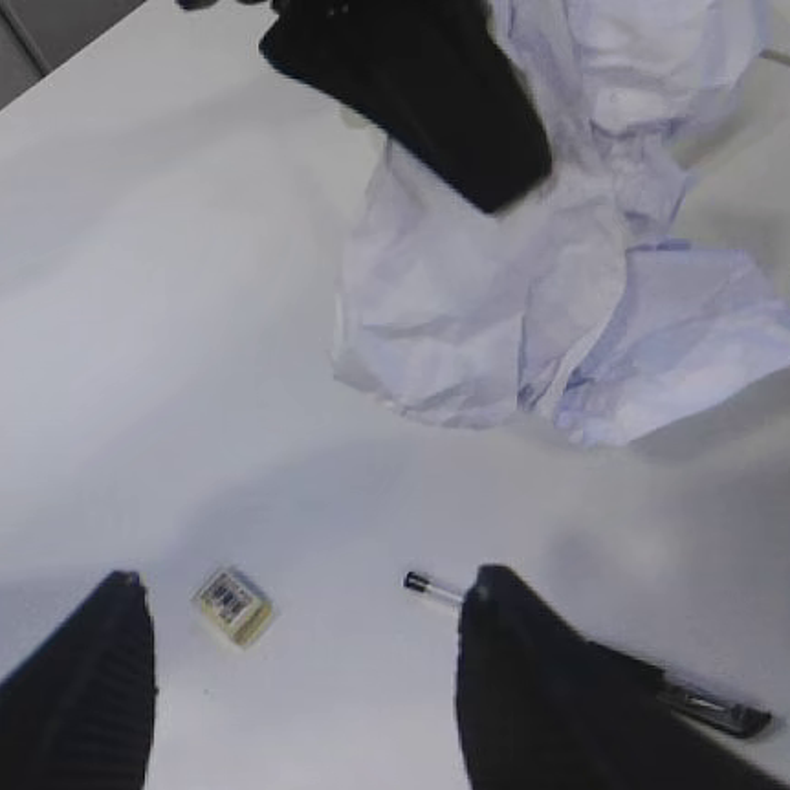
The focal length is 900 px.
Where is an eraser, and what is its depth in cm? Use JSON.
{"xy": [233, 603], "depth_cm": 43.2}
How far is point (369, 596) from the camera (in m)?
0.421
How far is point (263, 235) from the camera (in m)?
0.592
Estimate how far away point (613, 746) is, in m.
0.076
